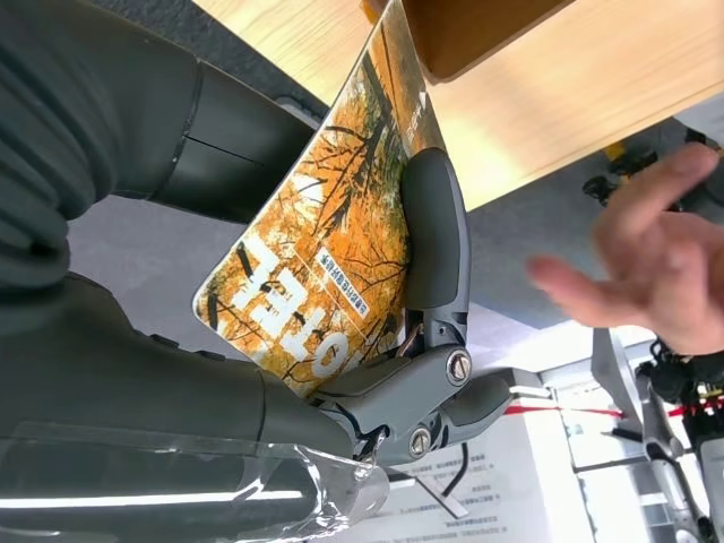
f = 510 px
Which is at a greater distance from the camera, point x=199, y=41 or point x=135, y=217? point x=135, y=217
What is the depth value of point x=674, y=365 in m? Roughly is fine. 1.6 metres
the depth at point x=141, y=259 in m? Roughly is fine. 2.2 metres
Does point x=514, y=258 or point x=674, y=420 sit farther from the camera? point x=514, y=258
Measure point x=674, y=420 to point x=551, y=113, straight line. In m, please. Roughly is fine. 1.6 metres
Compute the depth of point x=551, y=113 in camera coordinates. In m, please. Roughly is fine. 0.5 metres
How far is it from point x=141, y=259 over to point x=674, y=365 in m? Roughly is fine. 2.1 metres
